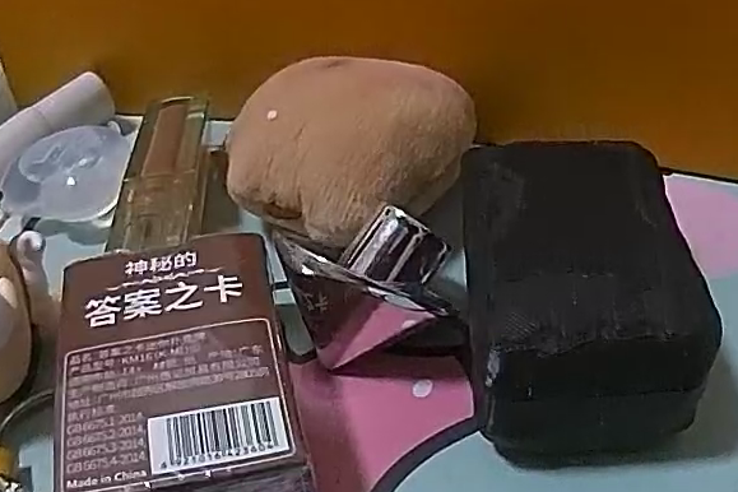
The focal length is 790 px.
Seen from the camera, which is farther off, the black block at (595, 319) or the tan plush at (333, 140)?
The tan plush.
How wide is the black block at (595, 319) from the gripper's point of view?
38 millimetres.
